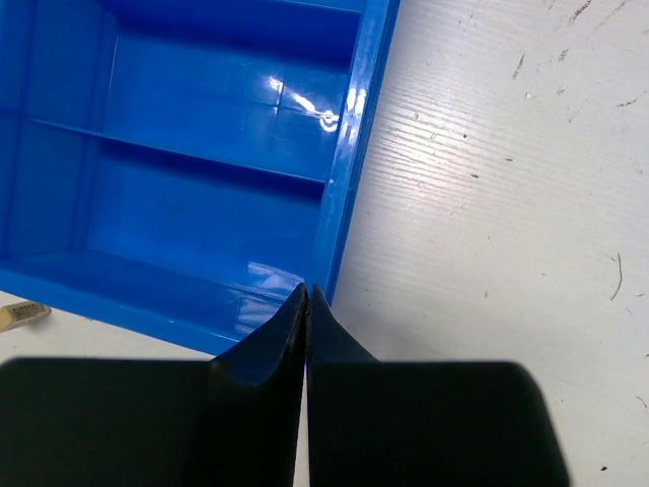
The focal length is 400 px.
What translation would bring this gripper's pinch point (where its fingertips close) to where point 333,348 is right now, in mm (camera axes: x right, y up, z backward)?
(8, -5, 62)

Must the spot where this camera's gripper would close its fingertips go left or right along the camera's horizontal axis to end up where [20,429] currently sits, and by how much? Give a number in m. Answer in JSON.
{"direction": "left", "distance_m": 0.017}

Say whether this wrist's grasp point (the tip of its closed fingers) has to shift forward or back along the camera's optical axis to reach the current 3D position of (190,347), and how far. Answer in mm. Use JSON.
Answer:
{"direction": "forward", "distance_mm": 43}

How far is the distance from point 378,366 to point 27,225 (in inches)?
10.81

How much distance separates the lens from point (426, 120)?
243mm

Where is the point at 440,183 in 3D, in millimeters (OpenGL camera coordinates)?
(71, 41, -245)

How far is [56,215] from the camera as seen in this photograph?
0.837 feet

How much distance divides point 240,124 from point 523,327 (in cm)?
22.1

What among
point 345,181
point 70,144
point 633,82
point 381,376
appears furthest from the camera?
point 70,144

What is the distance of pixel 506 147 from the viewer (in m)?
0.237

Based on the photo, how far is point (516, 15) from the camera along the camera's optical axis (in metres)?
0.230

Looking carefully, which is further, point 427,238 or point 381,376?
point 427,238

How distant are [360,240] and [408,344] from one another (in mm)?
74

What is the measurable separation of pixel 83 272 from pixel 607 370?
32.1 centimetres

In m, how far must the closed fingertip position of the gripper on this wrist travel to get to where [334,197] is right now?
0.045

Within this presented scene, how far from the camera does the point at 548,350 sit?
0.797 ft

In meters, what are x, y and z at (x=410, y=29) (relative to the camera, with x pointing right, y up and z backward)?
(0.052, 0.134, -0.240)

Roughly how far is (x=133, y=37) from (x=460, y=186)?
0.239 m

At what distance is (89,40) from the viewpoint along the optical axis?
0.809 ft

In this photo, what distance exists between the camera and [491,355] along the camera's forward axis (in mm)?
249

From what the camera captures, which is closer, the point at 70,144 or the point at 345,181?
the point at 345,181

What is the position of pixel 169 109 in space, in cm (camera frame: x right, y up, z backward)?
(-10.5, 9.5, -26.7)

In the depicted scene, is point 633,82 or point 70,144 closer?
point 633,82

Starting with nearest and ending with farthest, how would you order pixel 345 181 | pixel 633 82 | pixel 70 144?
pixel 345 181
pixel 633 82
pixel 70 144

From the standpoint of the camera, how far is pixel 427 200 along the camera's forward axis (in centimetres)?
24.7

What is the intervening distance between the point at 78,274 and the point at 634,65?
1.112 feet

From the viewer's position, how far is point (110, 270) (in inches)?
9.77
